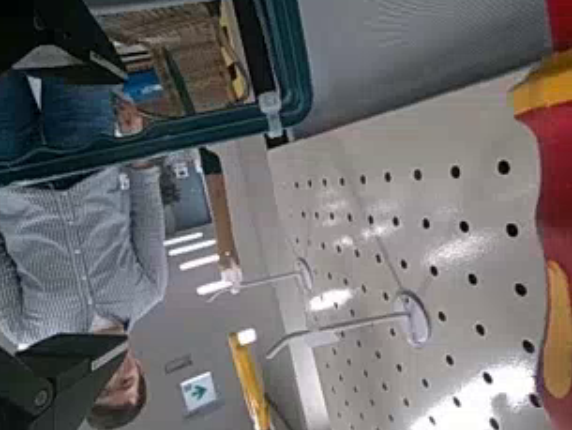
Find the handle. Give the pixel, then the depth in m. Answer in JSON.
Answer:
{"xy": [139, 154], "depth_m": 0.157}

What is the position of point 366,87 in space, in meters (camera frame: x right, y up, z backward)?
(0.060, 0.095, -0.299)

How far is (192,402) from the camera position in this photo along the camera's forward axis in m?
3.077

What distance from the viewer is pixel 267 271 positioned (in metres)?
2.317

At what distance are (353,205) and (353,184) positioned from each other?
1.7 centimetres

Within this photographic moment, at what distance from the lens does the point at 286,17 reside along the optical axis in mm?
151

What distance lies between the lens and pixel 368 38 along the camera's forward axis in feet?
0.925

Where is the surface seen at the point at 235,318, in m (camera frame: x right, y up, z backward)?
(-0.425, -0.886, -3.516)

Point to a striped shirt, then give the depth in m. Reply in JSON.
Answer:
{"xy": [74, 269], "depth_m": 1.495}

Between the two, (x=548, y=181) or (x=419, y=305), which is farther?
(x=419, y=305)

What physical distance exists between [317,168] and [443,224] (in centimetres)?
14.4

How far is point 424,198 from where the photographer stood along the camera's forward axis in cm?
22.7

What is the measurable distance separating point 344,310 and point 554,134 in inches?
12.40

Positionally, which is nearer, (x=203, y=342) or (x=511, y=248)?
(x=511, y=248)

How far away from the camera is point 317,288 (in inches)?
16.02

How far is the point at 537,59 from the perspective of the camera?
0.568 ft

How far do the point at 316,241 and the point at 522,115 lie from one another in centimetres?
31.5

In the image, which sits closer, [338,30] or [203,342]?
[338,30]

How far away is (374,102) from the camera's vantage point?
294 millimetres
